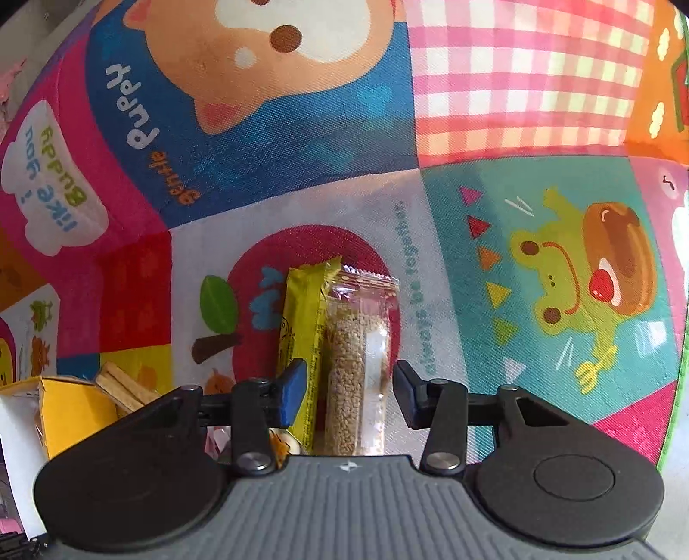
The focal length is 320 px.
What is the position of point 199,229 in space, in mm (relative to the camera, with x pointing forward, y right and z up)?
(228, -116, 47)

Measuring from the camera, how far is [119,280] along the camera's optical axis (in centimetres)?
24.0

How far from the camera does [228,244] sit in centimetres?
22.2

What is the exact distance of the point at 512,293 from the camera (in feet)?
0.59

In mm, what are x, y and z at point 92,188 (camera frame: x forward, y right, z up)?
(179, -196, 78)

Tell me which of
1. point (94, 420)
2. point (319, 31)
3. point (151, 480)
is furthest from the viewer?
point (94, 420)

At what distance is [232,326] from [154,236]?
0.368ft

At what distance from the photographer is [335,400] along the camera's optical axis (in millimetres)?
148

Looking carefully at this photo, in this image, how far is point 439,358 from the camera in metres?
0.18

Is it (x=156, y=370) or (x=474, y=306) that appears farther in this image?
(x=156, y=370)

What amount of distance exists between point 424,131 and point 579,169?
0.13 m

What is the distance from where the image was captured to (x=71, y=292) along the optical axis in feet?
0.83

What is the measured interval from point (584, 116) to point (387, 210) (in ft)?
0.59

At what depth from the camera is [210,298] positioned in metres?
0.21

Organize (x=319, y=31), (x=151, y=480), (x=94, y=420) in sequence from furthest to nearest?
(x=94, y=420) > (x=319, y=31) > (x=151, y=480)

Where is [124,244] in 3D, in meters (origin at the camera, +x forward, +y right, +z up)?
(0.235, -0.199, 0.040)

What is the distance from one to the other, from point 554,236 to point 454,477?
7.51 inches

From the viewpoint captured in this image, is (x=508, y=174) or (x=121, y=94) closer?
(x=121, y=94)

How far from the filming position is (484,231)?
0.19m

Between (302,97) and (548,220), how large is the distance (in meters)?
0.18

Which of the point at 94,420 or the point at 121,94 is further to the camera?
the point at 94,420

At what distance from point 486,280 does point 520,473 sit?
0.493ft

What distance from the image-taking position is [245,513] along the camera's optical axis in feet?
0.14
